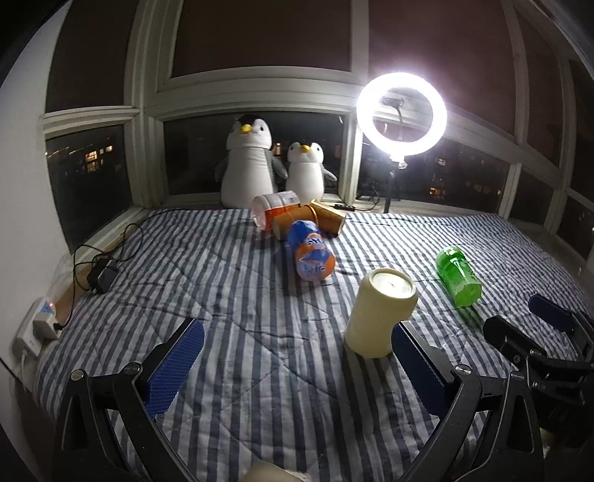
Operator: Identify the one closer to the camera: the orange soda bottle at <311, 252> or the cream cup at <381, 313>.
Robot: The cream cup
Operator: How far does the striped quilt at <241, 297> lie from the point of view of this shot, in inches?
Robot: Approx. 13.6 inches
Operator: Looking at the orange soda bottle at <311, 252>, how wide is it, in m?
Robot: Approx. 0.058 meters
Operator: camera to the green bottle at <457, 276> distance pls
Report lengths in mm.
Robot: Approx. 336 millimeters
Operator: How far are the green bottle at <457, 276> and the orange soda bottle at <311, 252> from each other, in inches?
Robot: Approx. 10.5 inches
